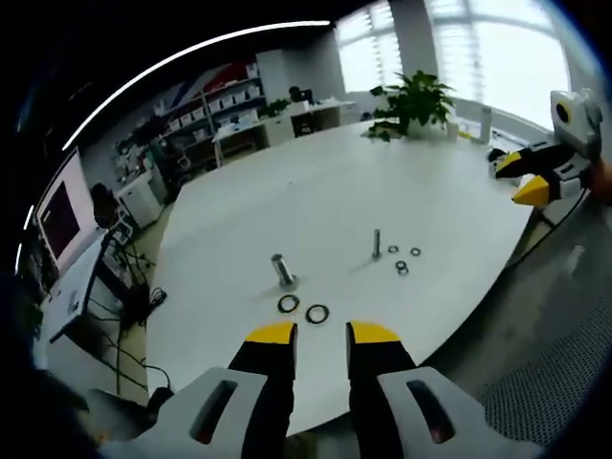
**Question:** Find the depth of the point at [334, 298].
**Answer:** 0.298 m.

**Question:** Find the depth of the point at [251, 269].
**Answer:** 0.377 m.

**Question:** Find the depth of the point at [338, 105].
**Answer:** 2.733 m.

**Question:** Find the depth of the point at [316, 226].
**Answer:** 0.442 m.

